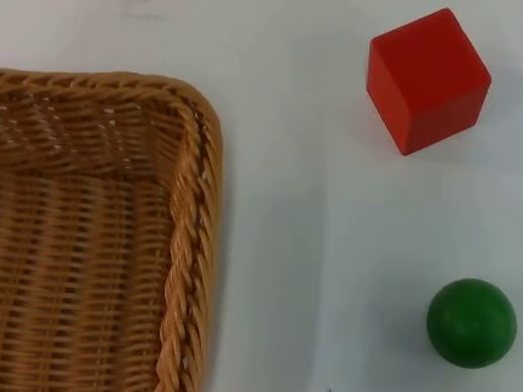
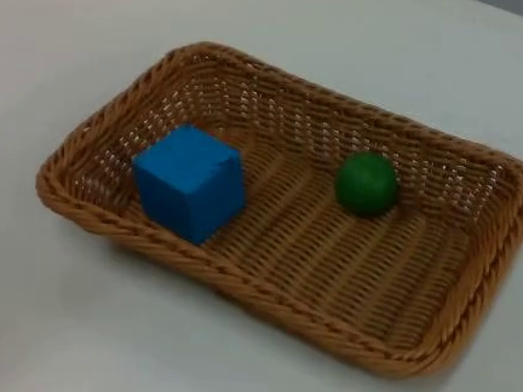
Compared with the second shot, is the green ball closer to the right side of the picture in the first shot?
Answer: Yes
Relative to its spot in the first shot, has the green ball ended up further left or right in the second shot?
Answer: Left
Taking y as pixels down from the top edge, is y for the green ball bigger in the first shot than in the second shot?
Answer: Yes
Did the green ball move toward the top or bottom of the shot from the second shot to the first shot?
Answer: Bottom
